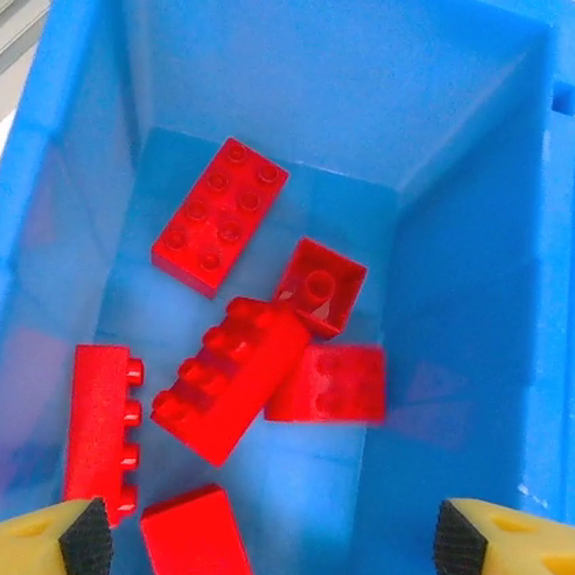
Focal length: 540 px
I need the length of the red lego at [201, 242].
64 mm
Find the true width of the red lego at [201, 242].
31 mm
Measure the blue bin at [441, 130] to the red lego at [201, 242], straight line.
105 mm
